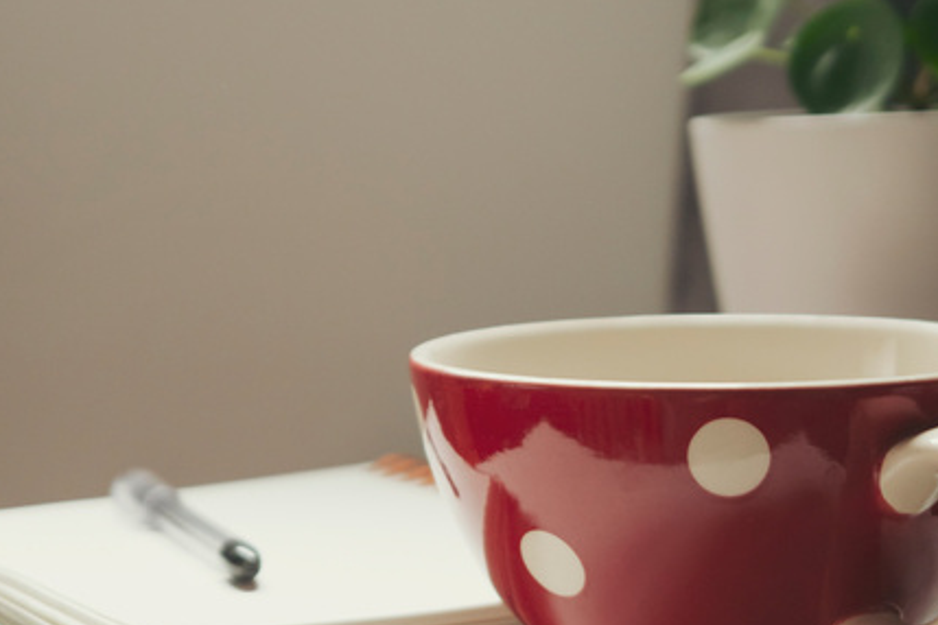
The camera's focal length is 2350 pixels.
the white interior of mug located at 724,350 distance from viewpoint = 513 mm
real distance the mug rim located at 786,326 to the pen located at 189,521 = 142 mm
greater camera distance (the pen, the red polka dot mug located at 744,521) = the pen
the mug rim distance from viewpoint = 507 mm
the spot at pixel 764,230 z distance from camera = 578 mm
